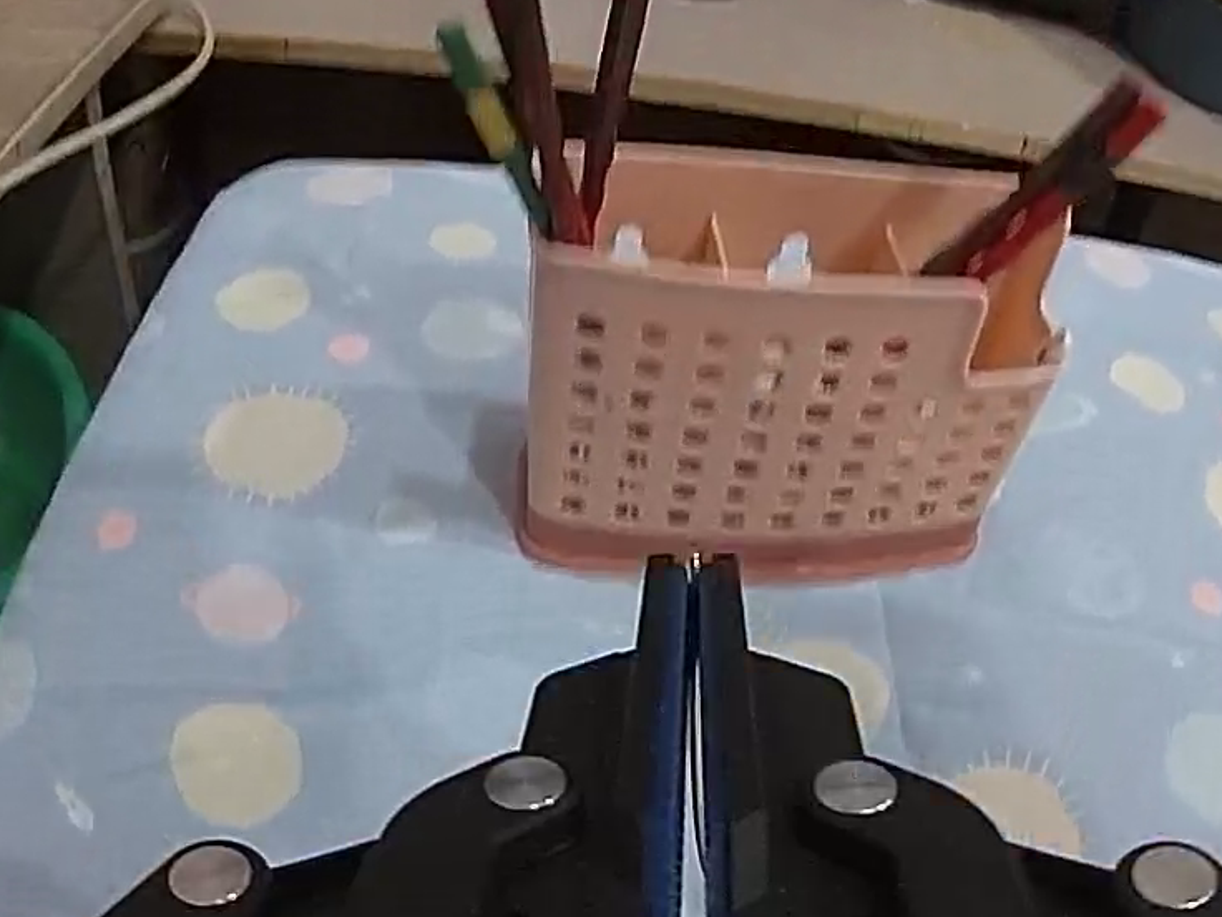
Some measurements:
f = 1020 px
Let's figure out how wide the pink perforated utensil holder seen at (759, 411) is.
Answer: 17.6 centimeters
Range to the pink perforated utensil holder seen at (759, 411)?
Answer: 33.0 centimeters
